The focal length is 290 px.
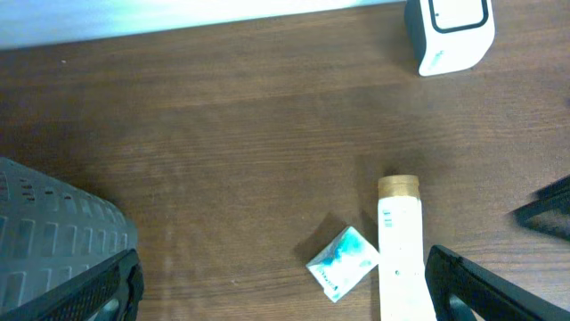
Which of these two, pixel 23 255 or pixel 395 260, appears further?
pixel 395 260

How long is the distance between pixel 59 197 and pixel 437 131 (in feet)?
1.466

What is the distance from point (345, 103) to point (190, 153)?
0.784 feet

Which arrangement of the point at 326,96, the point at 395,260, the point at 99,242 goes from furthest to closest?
the point at 326,96
the point at 395,260
the point at 99,242

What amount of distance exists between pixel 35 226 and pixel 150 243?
0.187 metres

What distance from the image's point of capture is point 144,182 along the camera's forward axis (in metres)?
0.414

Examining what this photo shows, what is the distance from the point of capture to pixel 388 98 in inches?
16.78

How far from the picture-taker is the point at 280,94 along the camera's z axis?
0.440 m

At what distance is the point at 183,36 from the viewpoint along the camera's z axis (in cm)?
48.3

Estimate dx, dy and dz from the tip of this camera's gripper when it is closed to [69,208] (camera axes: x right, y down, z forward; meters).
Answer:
(-0.192, 0.008, 0.160)

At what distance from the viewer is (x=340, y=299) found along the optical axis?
1.158ft

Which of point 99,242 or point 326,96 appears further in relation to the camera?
point 326,96

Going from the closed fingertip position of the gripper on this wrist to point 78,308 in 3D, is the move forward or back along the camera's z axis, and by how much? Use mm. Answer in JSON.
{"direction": "back", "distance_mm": 26}

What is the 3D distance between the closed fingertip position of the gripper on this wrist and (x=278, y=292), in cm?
29.5

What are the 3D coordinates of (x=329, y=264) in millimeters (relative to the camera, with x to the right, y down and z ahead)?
(51, 119, 335)

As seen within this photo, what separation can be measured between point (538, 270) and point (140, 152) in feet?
1.802

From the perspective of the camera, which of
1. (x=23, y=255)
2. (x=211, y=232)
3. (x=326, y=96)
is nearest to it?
(x=23, y=255)

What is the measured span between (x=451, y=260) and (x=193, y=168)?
37.9cm

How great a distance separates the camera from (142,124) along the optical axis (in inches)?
17.38

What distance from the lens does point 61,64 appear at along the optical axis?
0.484 meters

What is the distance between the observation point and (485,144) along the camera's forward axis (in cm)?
39.7

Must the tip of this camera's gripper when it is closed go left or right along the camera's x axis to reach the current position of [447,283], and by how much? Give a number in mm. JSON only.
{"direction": "right", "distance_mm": 46}

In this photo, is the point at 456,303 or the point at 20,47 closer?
the point at 456,303

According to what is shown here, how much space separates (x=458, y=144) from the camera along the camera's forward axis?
1.309 ft

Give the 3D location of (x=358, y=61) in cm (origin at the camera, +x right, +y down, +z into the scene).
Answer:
(11.2, -15.4, 44.7)

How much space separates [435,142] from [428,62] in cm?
11.2

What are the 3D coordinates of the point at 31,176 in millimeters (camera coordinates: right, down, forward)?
(-207, 12, 233)
